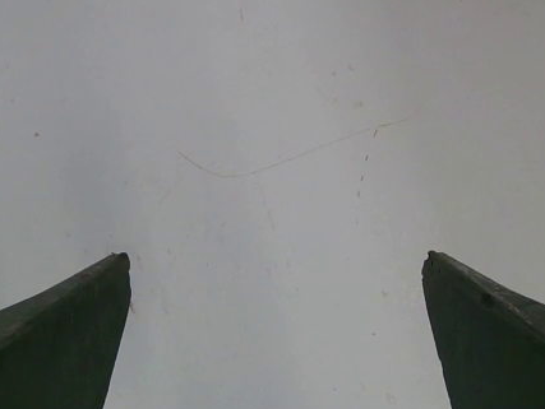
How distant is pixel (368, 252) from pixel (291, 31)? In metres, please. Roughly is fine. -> 0.17
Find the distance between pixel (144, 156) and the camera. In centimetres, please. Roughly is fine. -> 34
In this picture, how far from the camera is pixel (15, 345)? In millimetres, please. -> 87
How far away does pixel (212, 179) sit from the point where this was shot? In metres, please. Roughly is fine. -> 0.34
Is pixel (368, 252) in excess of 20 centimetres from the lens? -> yes
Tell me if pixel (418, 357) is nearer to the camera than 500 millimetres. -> yes
